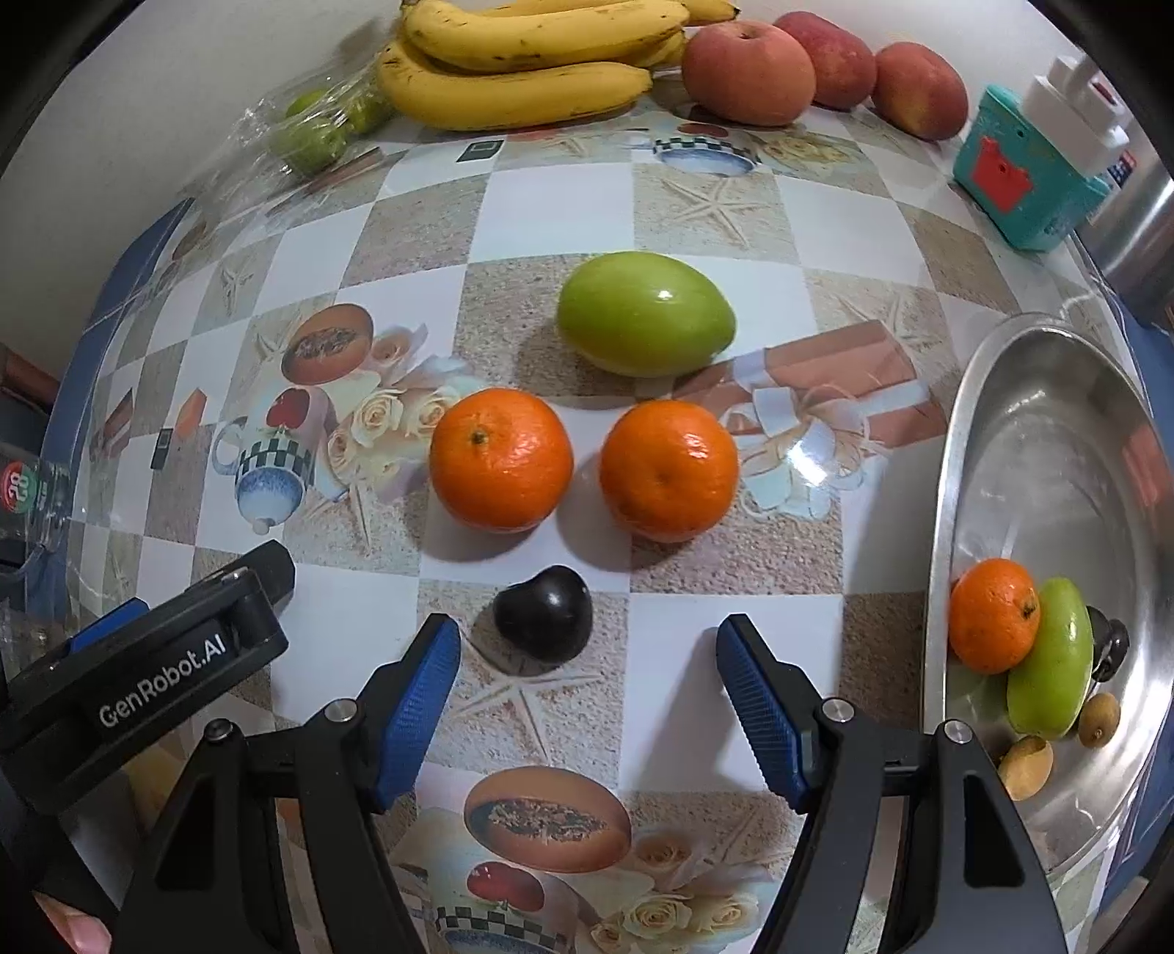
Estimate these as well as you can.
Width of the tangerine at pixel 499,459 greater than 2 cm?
Yes.

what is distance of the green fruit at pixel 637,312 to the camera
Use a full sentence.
The estimated depth of the green fruit at pixel 637,312 from the camera is 11.2 cm.

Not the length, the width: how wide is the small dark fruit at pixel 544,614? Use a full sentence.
Measured across, the small dark fruit at pixel 544,614 comes to 2.4 cm.

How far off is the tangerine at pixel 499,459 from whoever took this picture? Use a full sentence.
As far as I can tell, the tangerine at pixel 499,459 is 10.7 cm from the camera.

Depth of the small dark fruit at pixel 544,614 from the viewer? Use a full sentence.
As far as I can tell, the small dark fruit at pixel 544,614 is 11.0 cm from the camera.

